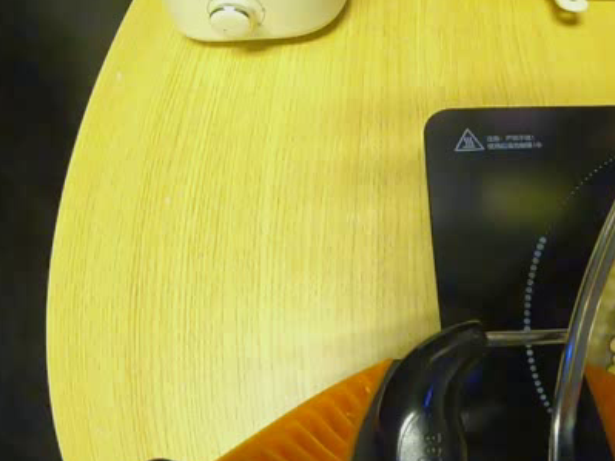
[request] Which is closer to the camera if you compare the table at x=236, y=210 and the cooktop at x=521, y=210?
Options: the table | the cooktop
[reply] the cooktop
